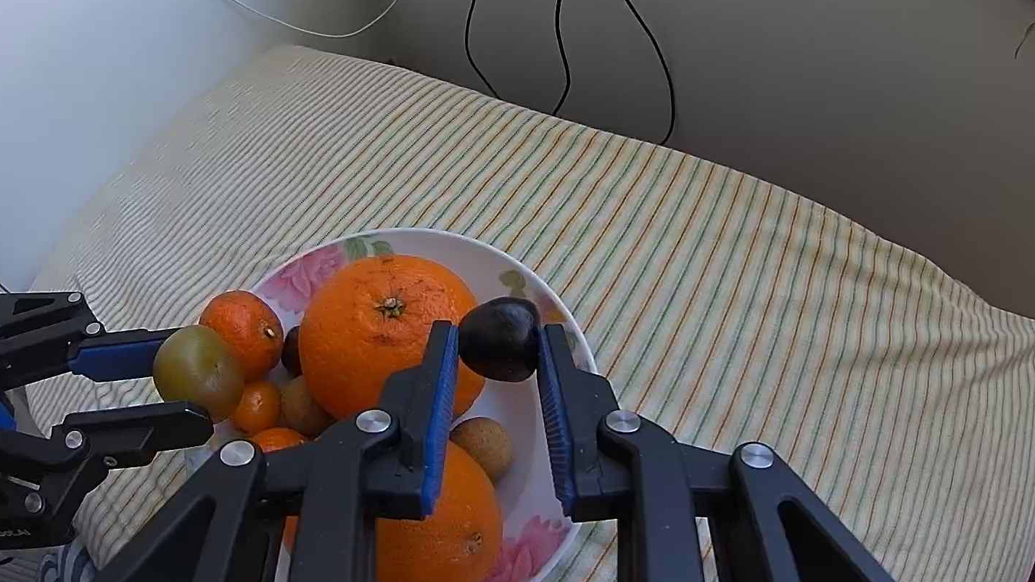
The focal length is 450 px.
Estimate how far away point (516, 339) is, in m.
0.118
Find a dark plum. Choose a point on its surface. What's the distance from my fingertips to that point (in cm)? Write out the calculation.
Where the fingertips would meet: at (495, 348), depth ≈ 12.9 cm
Dark plum: at (499, 337), depth ≈ 11.9 cm
Forward = object depth - fingertip depth = 11.9 - 12.9 = -1.0 cm
Right of the fingertips ≈ 0.1 cm
Down from the fingertips ≈ -0.6 cm
Total distance = √(forward² + right² + down²) = √((-1.0)² + 0.1² + (-0.6)²) = 1.2 cm
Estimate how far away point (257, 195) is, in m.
0.294
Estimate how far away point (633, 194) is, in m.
0.242
